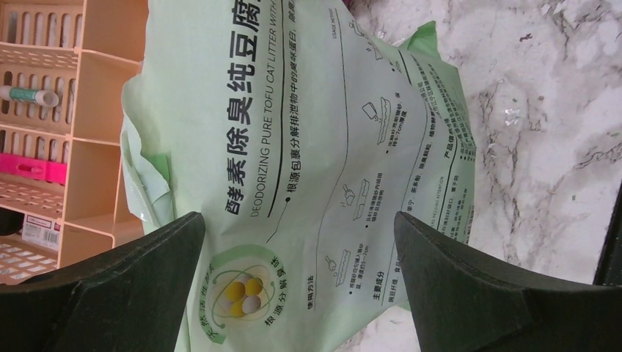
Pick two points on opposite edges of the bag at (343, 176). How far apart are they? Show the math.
Real span: about 19.6 cm
Opposite edges: (125, 176), (473, 176)
Apparent span = 473 - 125 = 348 px
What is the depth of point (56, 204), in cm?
35.5
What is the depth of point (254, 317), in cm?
15.9
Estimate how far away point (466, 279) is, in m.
0.081
